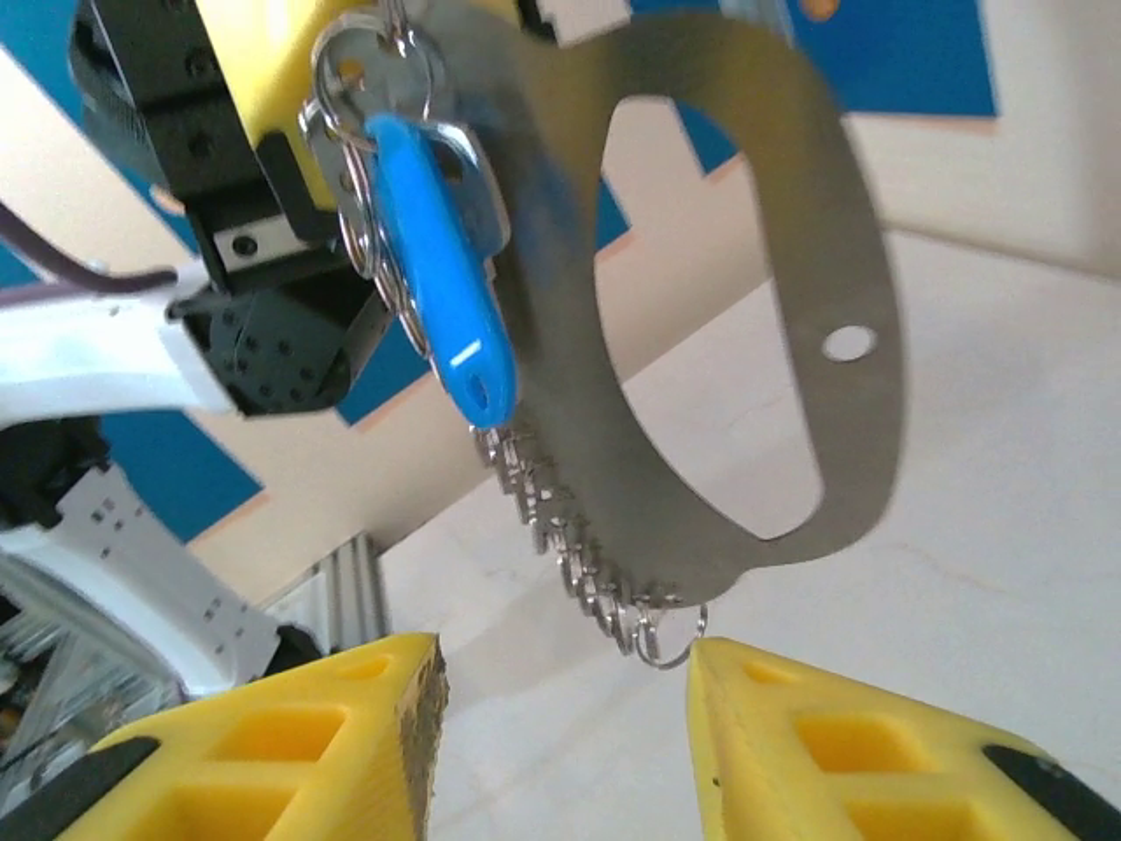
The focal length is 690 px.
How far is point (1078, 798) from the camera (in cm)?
5.7
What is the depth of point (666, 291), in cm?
87.4
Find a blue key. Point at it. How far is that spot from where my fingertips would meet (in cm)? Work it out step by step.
Where the fingertips would meet: at (566, 666), depth: about 9.4 cm
Blue key: at (438, 263), depth: about 9.9 cm
Forward = object depth - fingertip depth = 9.9 - 9.4 = 0.5 cm
Right of the fingertips: about -1.8 cm
Down from the fingertips: about -5.6 cm
Total distance = sqrt(forward^2 + right^2 + down^2) = sqrt(0.5^2 + (-1.8)^2 + (-5.6)^2) = 5.9 cm
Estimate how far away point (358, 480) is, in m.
0.846
